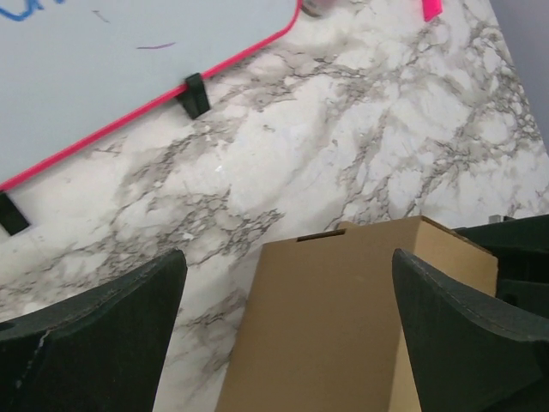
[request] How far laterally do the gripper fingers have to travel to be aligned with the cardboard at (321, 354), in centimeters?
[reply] 1.6 centimeters right
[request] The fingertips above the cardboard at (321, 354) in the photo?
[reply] yes
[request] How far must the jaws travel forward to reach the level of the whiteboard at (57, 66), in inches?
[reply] 4.6 inches
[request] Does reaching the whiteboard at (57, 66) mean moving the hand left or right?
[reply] left
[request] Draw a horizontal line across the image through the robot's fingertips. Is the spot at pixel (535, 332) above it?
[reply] no
